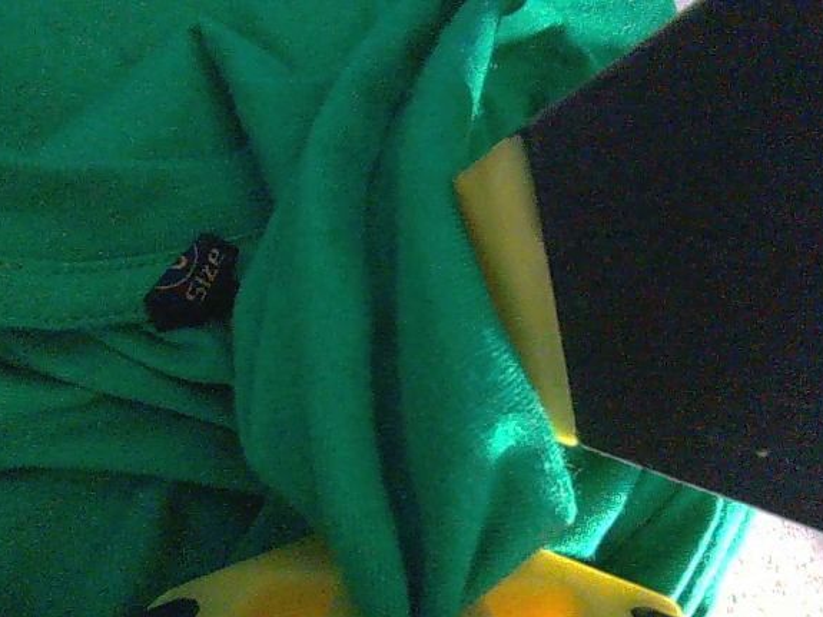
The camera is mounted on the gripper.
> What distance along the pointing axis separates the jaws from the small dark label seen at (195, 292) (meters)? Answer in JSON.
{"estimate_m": 0.02}
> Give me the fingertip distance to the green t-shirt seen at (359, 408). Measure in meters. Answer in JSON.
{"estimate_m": 0.04}
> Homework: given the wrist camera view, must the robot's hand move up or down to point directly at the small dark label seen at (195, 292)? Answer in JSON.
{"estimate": "up"}
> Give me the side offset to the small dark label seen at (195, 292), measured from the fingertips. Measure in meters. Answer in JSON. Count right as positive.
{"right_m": -0.04}
